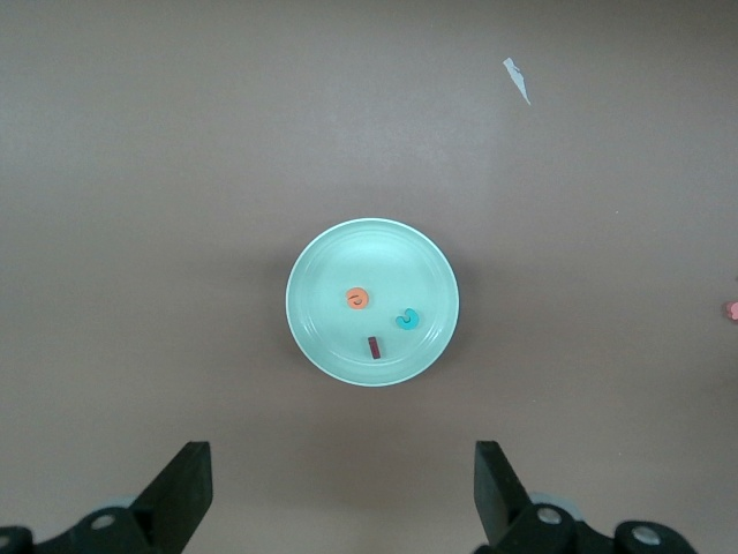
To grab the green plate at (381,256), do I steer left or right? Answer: right
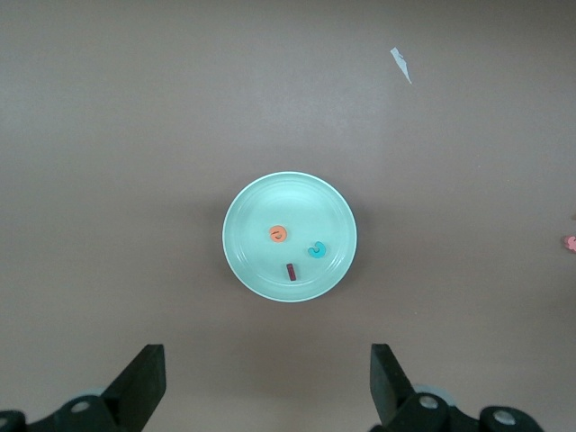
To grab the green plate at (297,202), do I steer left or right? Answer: right
